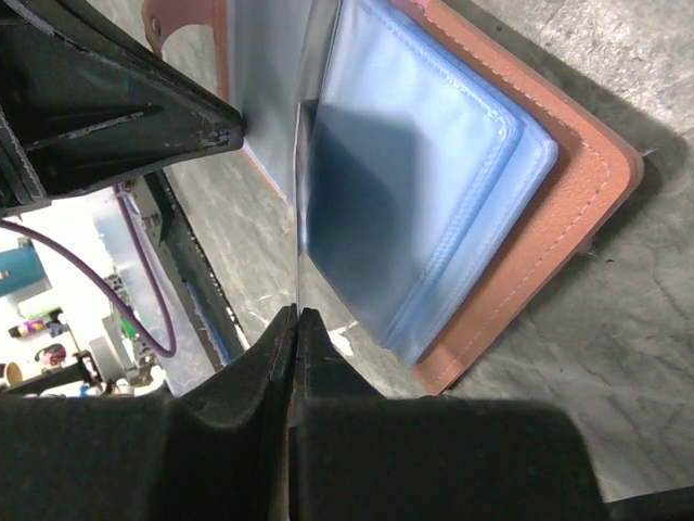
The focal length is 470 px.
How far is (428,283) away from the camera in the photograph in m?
0.132

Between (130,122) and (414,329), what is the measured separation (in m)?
0.128

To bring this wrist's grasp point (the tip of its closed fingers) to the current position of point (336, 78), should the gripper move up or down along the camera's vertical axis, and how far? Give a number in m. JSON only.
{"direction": "up", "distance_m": 0.070}

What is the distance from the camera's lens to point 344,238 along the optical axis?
0.161 m

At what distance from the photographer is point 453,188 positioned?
0.111 m

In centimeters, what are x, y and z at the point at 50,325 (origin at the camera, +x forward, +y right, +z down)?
(236.3, -155.8, 33.9)

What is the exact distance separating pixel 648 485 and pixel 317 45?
142 mm

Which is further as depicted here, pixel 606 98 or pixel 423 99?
pixel 423 99

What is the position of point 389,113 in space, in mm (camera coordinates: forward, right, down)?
(121, 11, -38)

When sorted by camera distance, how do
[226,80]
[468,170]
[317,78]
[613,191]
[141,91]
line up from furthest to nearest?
[226,80]
[141,91]
[317,78]
[468,170]
[613,191]

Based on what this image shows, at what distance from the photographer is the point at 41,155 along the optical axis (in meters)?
0.162

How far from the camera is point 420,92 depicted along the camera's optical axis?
110mm

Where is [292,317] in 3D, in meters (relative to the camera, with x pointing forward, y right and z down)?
(0.132, -0.016, 0.016)

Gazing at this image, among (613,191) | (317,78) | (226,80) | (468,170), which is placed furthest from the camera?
(226,80)

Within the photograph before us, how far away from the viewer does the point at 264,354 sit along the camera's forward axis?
0.101m

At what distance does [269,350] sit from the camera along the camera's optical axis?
0.337 ft

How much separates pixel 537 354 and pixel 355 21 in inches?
3.84

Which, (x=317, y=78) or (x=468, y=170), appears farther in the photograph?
(x=317, y=78)

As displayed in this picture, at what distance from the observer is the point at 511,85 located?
9.5cm

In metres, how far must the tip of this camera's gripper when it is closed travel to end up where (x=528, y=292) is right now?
0.069

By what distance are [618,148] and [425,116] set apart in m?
0.043

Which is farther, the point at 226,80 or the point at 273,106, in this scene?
the point at 226,80

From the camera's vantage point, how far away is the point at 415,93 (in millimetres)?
111

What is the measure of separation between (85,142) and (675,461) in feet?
0.664

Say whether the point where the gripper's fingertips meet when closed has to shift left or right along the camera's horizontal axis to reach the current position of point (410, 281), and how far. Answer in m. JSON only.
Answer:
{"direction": "right", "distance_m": 0.033}

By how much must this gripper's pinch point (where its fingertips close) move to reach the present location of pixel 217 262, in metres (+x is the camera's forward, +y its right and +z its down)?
(0.170, -0.074, -0.017)

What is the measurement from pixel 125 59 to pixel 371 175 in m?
0.095
